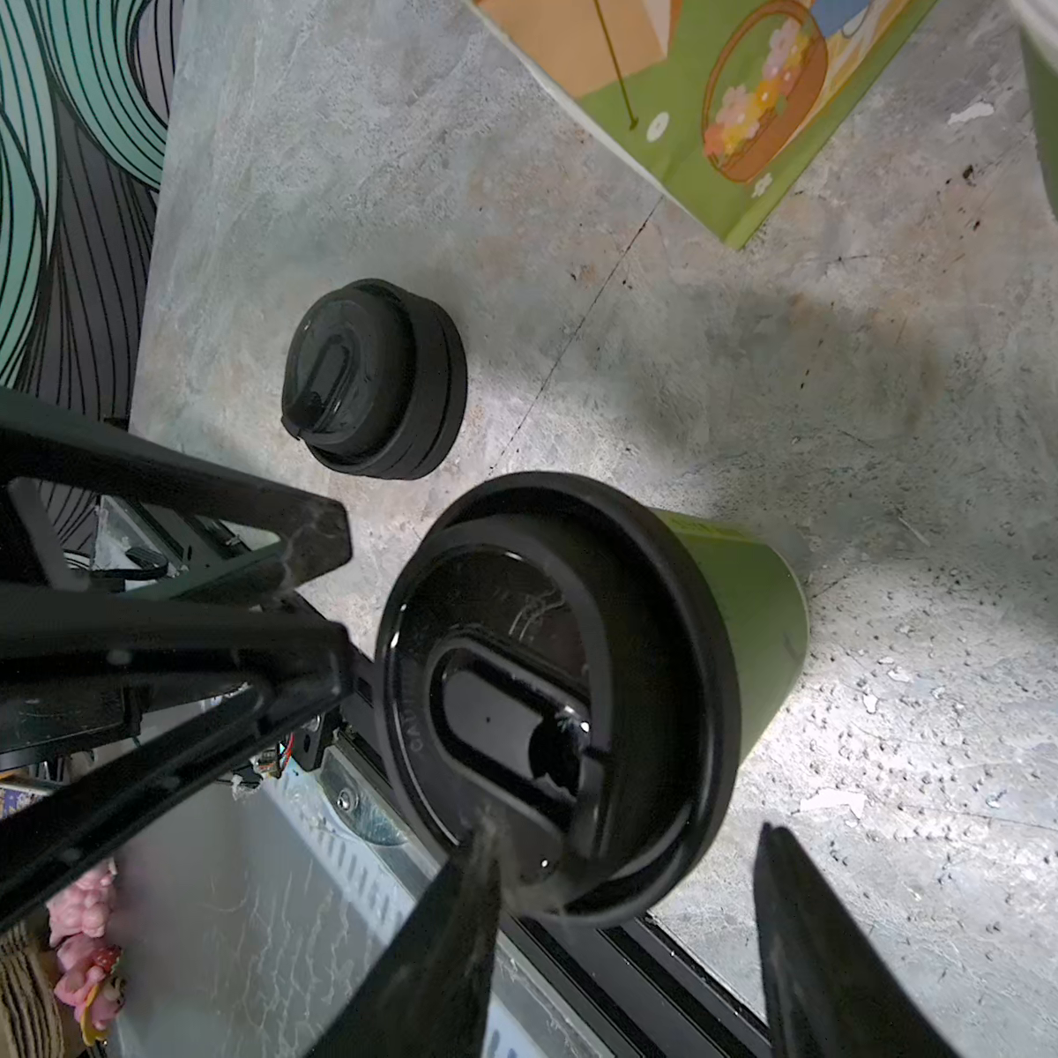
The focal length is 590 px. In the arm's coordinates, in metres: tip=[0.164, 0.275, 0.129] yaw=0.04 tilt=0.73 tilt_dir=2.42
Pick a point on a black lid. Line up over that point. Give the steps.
Black lid: at (561, 703)
Going straight down, the gripper lands at: (645, 840)
Gap right in the image ≈ -0.018 m
Gap up in the image ≈ 0.019 m
Image right, in the arm's axes = (cos(yaw), sin(yaw)) = (cos(0.04), sin(0.04)) = (0.999, 0.040)
Image up, in the arm's axes = (-sin(yaw), cos(yaw)) = (-0.040, 0.999)
Move = gap right · image right + gap up · image up = -0.018 · (0.999, 0.040) + 0.019 · (-0.040, 0.999) = (-0.019, 0.018) m
New position = tip + move = (0.164, 0.275) + (-0.019, 0.018) = (0.145, 0.293) m
Length of the move = √((-0.019)² + 0.018²) = 0.026 m
Lined up before moving (within 0.02 m)? 0.026 ≥ 0.02, so no
